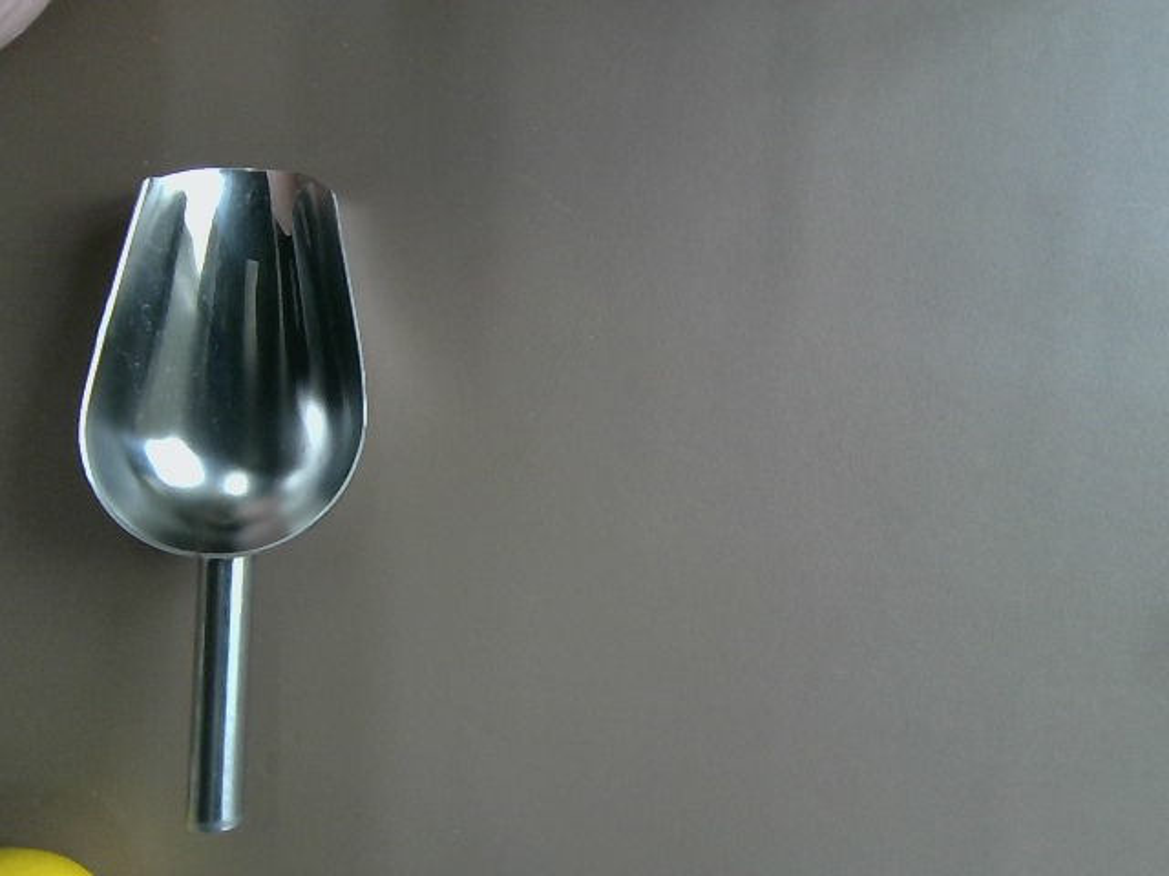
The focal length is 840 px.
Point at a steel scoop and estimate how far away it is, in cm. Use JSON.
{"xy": [221, 429], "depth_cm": 32.1}
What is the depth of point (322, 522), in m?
0.345
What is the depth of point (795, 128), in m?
0.352
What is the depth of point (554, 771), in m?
0.361
